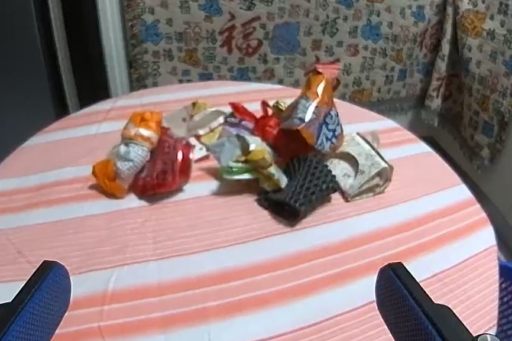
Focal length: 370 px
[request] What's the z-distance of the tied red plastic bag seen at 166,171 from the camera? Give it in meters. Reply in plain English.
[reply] The tied red plastic bag seen at 166,171 lies at roughly 0.406 meters from the camera.
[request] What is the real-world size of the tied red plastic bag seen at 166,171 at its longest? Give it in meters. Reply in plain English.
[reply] Based on the photo, the length of the tied red plastic bag seen at 166,171 is estimated at 0.074 meters.
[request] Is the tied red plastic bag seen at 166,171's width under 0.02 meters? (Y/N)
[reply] N
